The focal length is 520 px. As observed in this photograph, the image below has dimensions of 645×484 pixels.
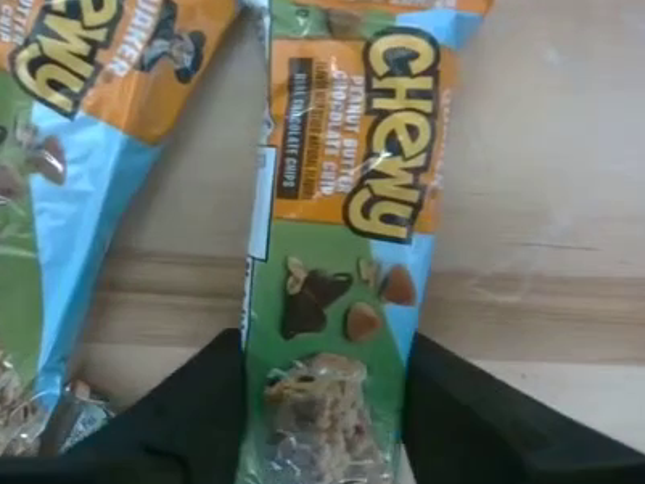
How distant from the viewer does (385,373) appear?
96 millimetres

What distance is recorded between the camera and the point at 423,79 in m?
0.09

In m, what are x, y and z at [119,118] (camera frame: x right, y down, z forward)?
(-0.034, -0.021, 0.085)

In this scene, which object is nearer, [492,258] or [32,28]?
[32,28]

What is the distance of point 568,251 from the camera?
0.387 feet

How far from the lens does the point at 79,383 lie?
0.10 meters

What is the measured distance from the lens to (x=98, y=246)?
90 mm

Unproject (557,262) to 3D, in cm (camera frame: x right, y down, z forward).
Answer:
(5.0, 0.5, 11.8)

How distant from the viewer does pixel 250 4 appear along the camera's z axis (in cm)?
9.2

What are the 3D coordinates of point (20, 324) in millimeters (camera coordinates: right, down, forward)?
(-54, 15, 88)

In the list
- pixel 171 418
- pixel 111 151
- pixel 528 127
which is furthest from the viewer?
pixel 528 127

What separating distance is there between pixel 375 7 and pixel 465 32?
0.65 inches

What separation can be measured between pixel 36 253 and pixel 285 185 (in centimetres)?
4.5

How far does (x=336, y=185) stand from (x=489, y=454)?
4.7 centimetres

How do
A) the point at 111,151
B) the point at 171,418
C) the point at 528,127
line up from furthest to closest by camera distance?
the point at 528,127
the point at 111,151
the point at 171,418

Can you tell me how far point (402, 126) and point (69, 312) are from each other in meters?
0.07

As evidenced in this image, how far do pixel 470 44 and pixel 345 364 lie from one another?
0.218 feet

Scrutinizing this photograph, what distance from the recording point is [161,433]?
61mm

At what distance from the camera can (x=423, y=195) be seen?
0.09 m

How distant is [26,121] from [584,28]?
106 mm

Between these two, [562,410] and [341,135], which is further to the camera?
[562,410]

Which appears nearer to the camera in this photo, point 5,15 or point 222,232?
point 5,15

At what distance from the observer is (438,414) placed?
80mm
